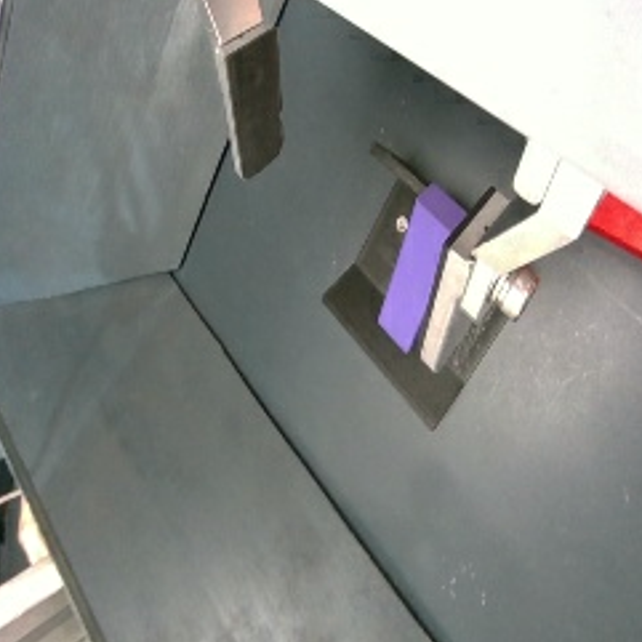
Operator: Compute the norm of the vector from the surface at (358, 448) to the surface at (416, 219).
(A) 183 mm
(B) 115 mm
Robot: A
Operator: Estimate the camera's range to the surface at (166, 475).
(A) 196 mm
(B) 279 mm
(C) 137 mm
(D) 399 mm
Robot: D
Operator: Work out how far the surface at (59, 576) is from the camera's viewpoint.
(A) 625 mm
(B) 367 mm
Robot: B
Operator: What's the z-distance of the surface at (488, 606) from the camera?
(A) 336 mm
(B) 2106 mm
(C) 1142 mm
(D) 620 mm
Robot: A
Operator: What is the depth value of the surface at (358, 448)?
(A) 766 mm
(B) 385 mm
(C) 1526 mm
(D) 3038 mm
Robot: B
